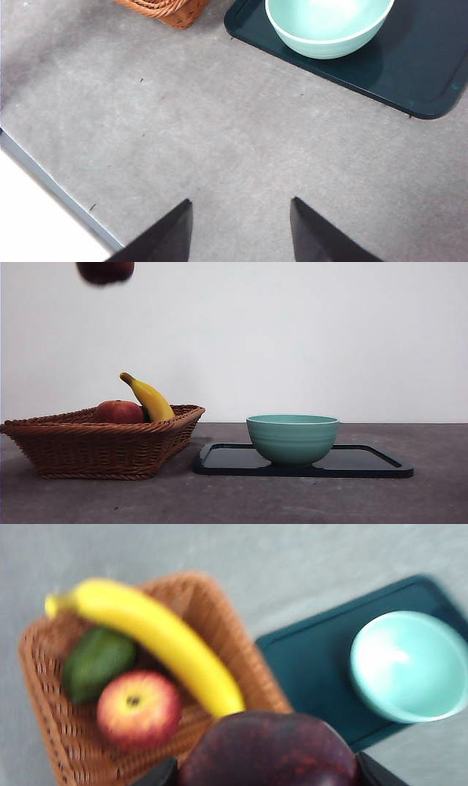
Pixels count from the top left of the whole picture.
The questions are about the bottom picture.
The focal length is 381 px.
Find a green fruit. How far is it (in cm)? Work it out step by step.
Location: (96, 661)
Opposite edges: (65, 690), (125, 636)
Size in the image = sqrt((125 - 65)^2 + (690 - 636)^2) = 81 px
Physical size ≈ 7.3 cm
Distance from the camera = focal length * physical size / size in the image = 381 * 7.3 / 81 = 34.3 cm
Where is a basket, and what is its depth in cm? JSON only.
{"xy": [86, 758], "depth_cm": 33.1}
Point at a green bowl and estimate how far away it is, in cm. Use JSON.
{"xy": [413, 667], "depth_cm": 43.7}
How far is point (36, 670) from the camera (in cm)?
33.9
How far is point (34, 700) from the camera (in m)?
0.33
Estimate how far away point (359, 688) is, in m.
0.40
